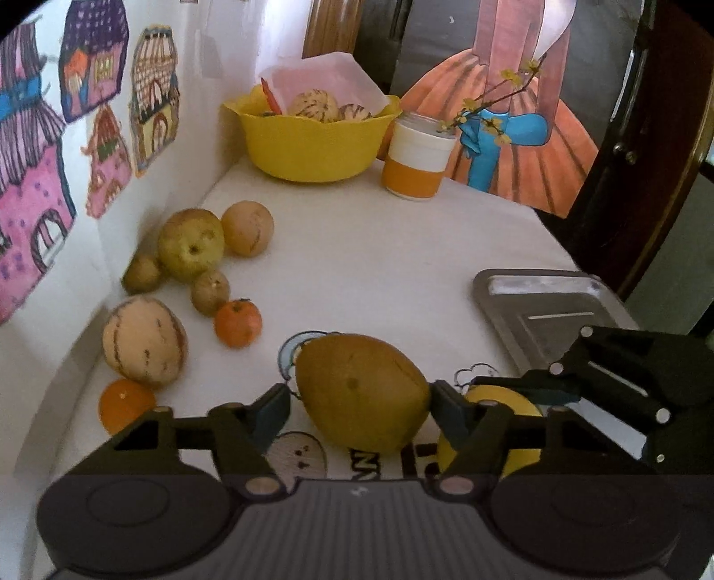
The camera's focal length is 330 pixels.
Q: What's bigger in reality, the striped melon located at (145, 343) or the orange-and-white cup?
A: the orange-and-white cup
Q: On the screen, which way vertically is the green apple-like fruit located at (192, 236) from the brown-green oval fruit located at (363, 393)? Up or down?
A: up
Q: which way does the orange-and-white cup need to move to get to the metal tray located at (539, 311)? left or right?
A: right
Q: Quick one: is the metal tray located at (539, 311) closer to the lens than the striped melon, or farther?
A: farther
Q: Quick one: the brown-green oval fruit located at (363, 393) wider than 10 centimeters? Reply YES or NO.
A: NO
Q: Horizontally, relative to the brown-green oval fruit located at (363, 393), is the striped melon left or right in the picture?
A: left
